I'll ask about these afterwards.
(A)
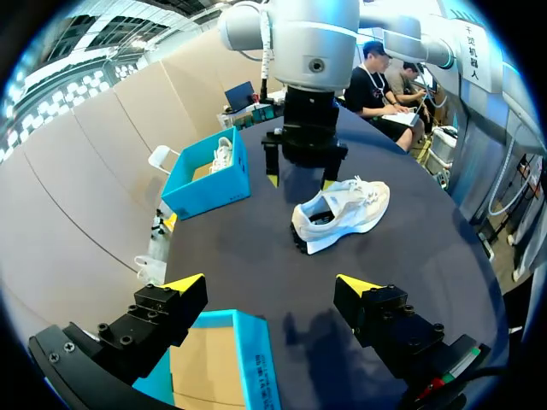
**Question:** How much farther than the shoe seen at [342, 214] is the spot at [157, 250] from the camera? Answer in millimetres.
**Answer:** Approx. 1384 mm.

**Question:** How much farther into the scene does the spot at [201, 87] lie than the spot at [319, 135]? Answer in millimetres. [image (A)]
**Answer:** Approx. 1808 mm.

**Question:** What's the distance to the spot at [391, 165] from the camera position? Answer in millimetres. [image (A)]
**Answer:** Approx. 531 mm.

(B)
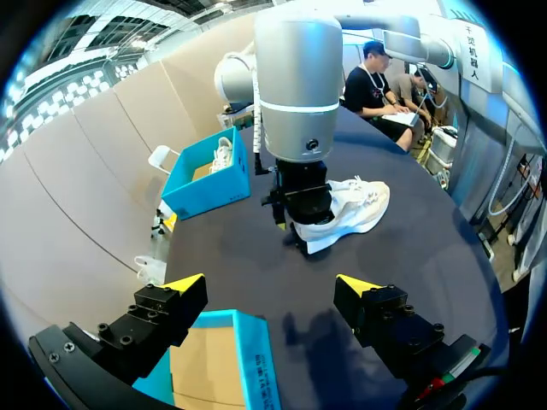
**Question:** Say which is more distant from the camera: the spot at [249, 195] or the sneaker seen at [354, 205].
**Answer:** The spot at [249, 195].

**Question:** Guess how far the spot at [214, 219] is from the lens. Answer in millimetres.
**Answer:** Approx. 608 mm.

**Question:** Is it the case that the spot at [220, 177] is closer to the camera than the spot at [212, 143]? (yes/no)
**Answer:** Yes.

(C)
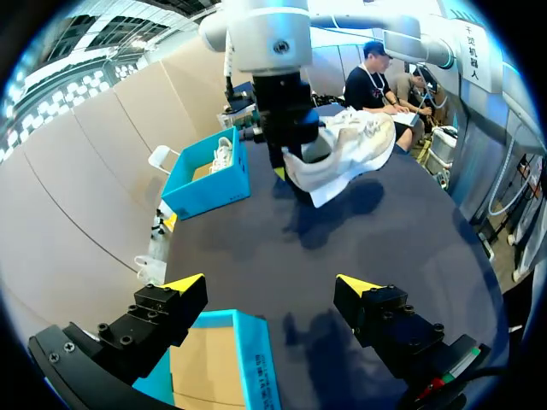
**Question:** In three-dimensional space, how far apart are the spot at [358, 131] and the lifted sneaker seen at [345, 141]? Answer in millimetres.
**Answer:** Approx. 36 mm.

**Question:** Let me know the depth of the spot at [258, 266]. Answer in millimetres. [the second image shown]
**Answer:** Approx. 444 mm.

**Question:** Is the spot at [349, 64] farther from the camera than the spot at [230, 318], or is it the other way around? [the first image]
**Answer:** The spot at [230, 318].

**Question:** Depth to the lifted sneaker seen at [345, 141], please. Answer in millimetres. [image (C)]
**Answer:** Approx. 275 mm.

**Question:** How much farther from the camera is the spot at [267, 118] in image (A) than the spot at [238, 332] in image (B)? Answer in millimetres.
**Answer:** 1585 mm.

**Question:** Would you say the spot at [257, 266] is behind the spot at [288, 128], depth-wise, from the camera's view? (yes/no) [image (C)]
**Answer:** Yes.

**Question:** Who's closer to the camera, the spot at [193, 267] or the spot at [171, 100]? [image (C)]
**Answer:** The spot at [193, 267].

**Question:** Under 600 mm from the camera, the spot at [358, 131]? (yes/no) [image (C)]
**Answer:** Yes.

